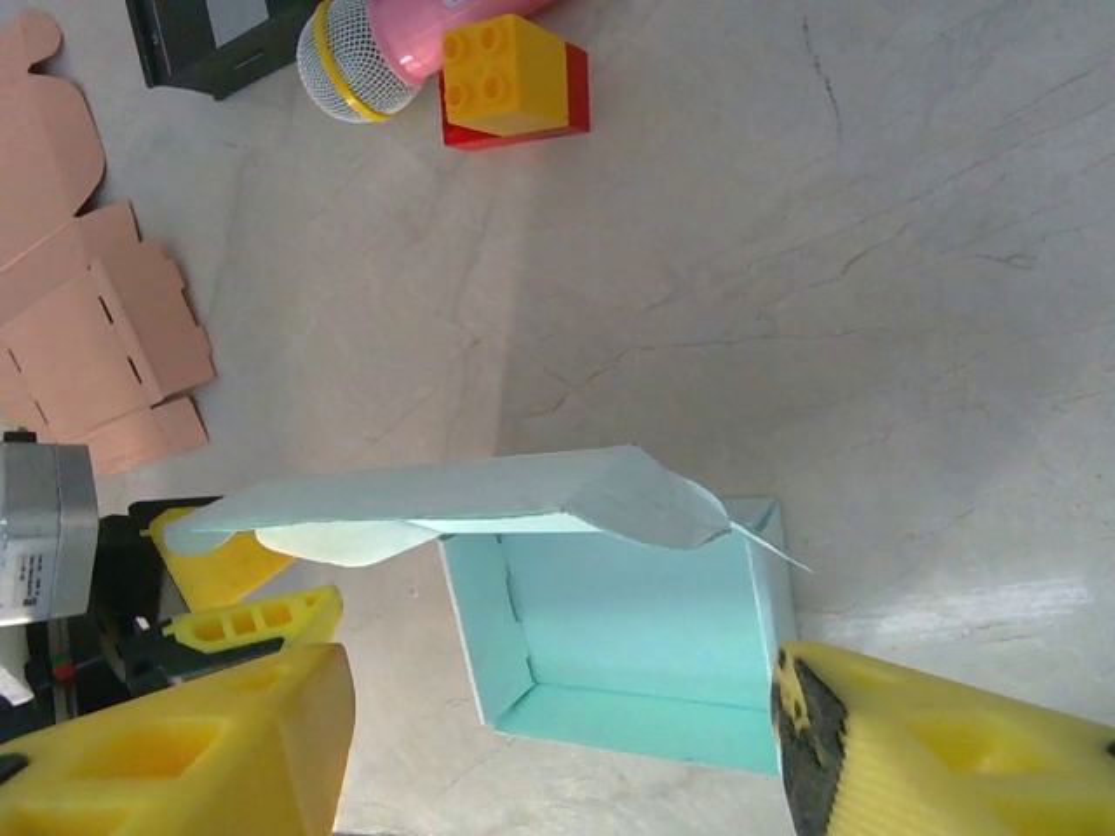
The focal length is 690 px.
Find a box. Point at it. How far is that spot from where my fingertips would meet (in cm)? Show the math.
Where the fingertips would meet: at (560, 678), depth: about 9.3 cm
Box: at (621, 596), depth: about 33.2 cm
Forward = object depth - fingertip depth = 33.2 - 9.3 = 23.9 cm
Right of the fingertips: about 3.3 cm
Down from the fingertips: about 5.0 cm
Total distance = sqrt(forward^2 + right^2 + down^2) = sqrt(23.9^2 + 3.3^2 + 5.0^2) = 24.6 cm
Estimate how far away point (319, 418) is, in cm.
41.2
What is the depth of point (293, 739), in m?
0.075
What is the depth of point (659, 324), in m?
0.293
